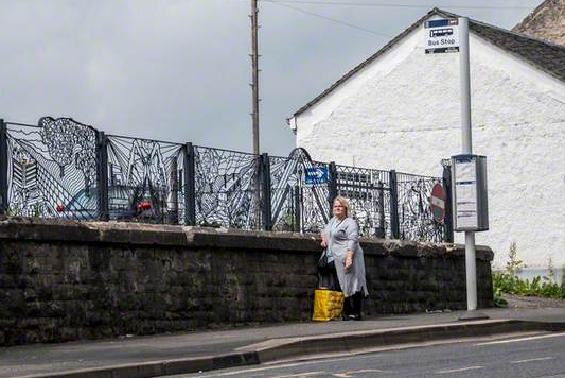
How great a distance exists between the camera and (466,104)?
21.9 metres

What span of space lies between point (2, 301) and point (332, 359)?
454 cm

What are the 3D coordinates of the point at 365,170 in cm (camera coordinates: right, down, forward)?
(142, -32, 2533)

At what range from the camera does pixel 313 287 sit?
2293 cm

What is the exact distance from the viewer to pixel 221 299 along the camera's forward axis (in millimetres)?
21050

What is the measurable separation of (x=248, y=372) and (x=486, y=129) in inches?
766

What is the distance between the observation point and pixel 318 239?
2308cm

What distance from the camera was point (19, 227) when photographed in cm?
1795

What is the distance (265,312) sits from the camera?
21.9m

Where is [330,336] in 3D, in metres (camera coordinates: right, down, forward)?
(0.54, 1.66, 16.83)

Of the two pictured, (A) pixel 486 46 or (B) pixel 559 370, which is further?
(A) pixel 486 46

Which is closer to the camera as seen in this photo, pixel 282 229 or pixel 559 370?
pixel 559 370

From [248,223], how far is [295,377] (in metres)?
9.79

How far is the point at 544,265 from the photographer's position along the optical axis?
31539mm

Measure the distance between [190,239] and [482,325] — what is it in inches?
167

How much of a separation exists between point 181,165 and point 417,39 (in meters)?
13.8

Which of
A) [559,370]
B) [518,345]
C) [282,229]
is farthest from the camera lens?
[282,229]

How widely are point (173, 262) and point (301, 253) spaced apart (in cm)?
300

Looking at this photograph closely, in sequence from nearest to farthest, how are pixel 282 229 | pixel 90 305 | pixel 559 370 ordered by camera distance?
pixel 559 370 → pixel 90 305 → pixel 282 229

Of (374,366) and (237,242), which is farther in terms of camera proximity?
(237,242)

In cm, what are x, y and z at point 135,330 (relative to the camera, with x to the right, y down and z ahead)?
(-195, 187, 1959)

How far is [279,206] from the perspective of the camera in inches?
911

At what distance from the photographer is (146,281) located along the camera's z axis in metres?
19.8
